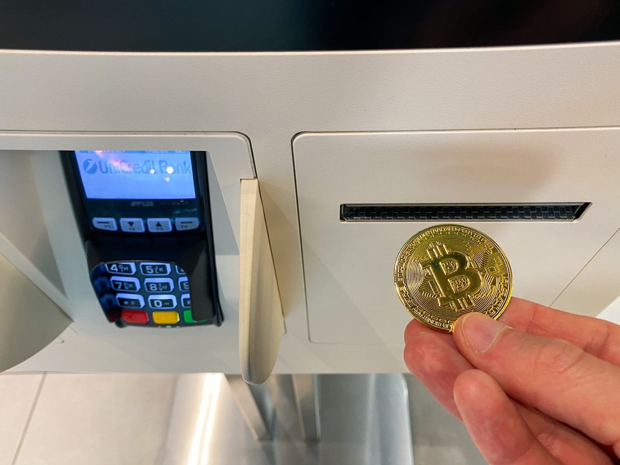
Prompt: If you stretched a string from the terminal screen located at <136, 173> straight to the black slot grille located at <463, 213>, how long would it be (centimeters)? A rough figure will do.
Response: I get 17 cm.

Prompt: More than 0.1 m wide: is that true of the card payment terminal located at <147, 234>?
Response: No

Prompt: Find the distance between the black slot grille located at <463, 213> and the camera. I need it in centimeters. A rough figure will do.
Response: Close to 26 cm.

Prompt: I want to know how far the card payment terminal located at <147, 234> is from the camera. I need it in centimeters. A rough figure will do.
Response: The card payment terminal located at <147, 234> sits about 30 cm away.

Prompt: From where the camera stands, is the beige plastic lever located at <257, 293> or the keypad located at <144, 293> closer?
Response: The beige plastic lever, it seems.

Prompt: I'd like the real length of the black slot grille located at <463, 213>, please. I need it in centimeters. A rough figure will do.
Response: Probably 12 cm.

